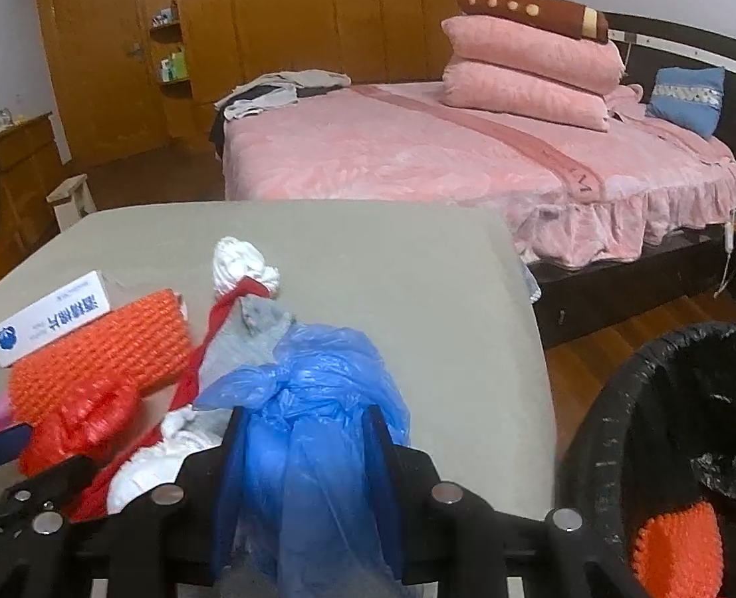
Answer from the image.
Query: Give the 3D distance separating pixel column 310, row 487 and pixel column 184, row 231.
a) 65.4 inches
b) 132.2 inches
c) 32.3 inches
d) 16.0 inches
Result: d
Query: Which would the camera see as farther away: pixel column 301, row 319 or pixel column 328, row 128?
a) pixel column 328, row 128
b) pixel column 301, row 319
Result: a
Query: Determine the distance from pixel column 412, row 469 to pixel column 328, row 128.
a) 92.1 inches
b) 41.9 inches
c) 19.1 inches
Result: b
Query: What's the distance from my viewpoint to pixel column 184, row 231?
a) 25.9 inches
b) 16.9 inches
Result: b
